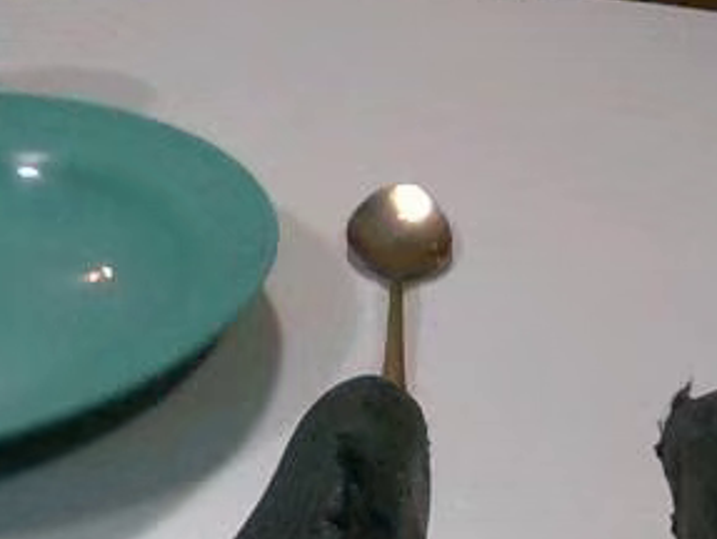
From the camera, how far is the point at (38, 260)? Tell me briefly.
34.9 centimeters, roughly.
between the point at (251, 283) and the spoon at pixel (400, 250) which is further from camera
Answer in a sentence.
It would be the spoon at pixel (400, 250).
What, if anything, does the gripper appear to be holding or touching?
The gripper does not appear to be holding anything, although one finger overlaps the spoon's handle in the view.
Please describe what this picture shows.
The picture shows a shiny metal spoon lying beside a green plate on a white surface, with two dark gripper fingers visible at the lower edge.
Range to the point at (46, 225)? Tell me briefly.
Roughly 36.5 centimeters.
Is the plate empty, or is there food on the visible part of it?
The visible part of the plate is empty.
Which is closer to the camera if you compare the point at (183, 507) and the point at (420, 350)? Answer in a sentence.
It looks like the point at (183, 507) is nearer.
